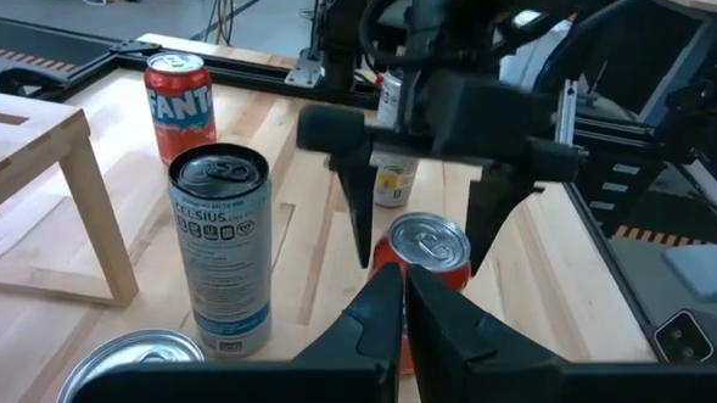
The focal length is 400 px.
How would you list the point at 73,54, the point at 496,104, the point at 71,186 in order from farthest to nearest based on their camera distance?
the point at 73,54
the point at 71,186
the point at 496,104

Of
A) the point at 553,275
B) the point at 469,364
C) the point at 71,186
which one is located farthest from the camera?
the point at 553,275

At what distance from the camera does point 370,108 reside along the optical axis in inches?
26.66

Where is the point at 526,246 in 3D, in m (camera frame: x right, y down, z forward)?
(0.194, 0.052, 0.448)

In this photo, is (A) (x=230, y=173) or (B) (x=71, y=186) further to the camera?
(B) (x=71, y=186)

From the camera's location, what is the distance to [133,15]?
10.816 ft

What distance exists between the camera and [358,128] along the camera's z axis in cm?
23.3

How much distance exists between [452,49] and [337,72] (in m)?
0.443

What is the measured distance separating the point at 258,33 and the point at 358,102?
3142mm

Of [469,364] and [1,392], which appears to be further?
[1,392]

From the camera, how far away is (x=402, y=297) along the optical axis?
83mm

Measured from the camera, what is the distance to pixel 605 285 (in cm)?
41.4

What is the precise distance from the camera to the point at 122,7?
11.105 feet

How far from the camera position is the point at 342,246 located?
40.8cm

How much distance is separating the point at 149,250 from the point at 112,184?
0.386 feet

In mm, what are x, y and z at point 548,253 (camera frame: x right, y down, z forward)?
(217, 60, 444)

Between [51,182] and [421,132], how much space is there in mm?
408

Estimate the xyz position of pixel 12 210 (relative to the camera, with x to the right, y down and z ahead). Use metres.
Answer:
(-0.335, 0.008, 0.385)

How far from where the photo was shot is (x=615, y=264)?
44.3 cm

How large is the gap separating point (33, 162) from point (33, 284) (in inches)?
6.82

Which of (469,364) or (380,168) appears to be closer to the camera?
(469,364)

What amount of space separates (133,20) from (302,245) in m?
3.646

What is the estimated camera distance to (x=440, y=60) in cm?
23.7
